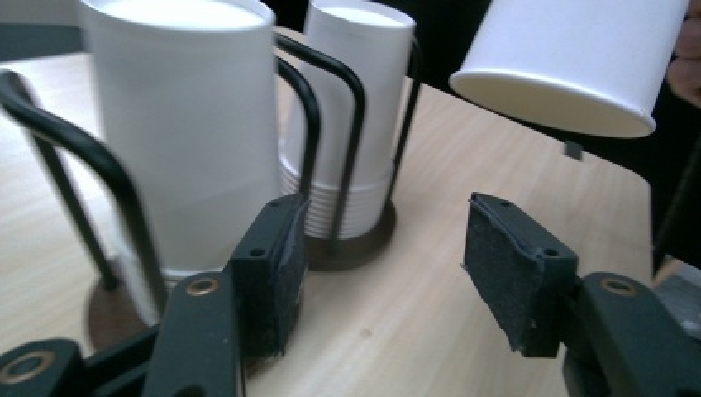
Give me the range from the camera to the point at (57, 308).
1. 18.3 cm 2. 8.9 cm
1. 18.3 cm
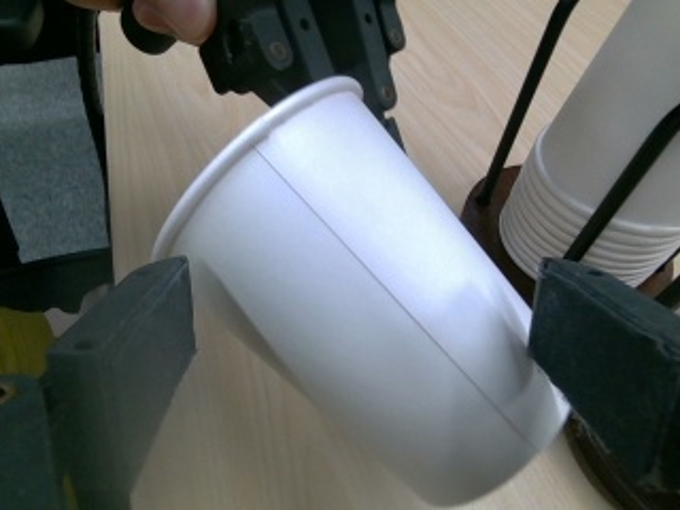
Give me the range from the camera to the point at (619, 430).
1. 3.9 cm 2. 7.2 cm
2. 7.2 cm
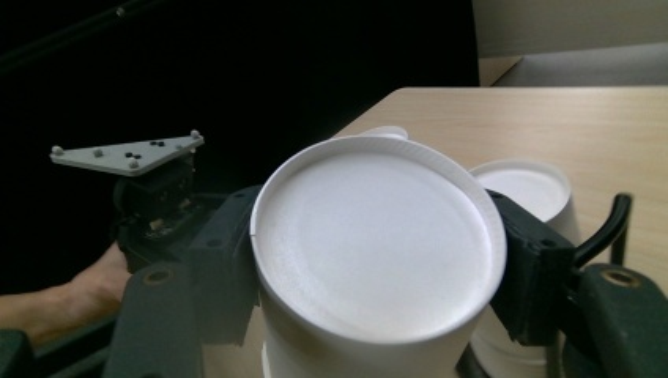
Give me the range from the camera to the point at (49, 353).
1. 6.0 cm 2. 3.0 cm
1. 6.0 cm
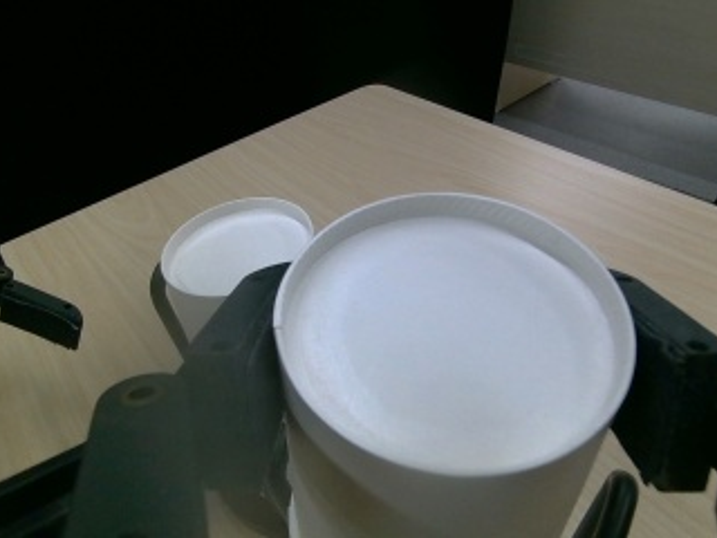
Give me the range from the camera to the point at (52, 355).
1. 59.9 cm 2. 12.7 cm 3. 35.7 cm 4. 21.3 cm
3. 35.7 cm
